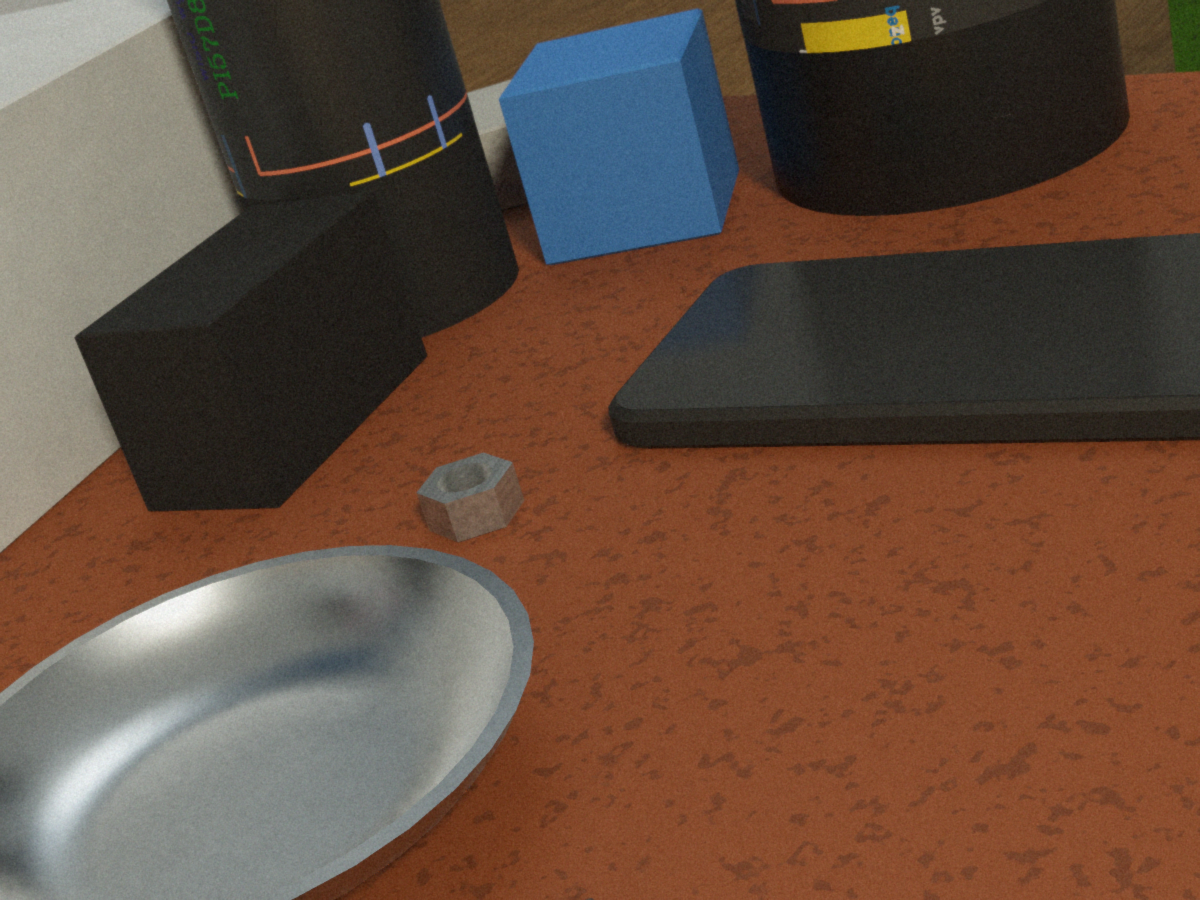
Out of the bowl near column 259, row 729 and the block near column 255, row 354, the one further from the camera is the block.
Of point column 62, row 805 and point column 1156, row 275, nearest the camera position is point column 62, row 805.
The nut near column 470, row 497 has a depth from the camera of 31.5 centimetres.
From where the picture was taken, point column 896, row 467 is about 30.2 centimetres away.
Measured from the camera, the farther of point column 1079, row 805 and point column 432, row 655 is point column 432, row 655.
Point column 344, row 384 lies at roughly 37.3 centimetres from the camera.
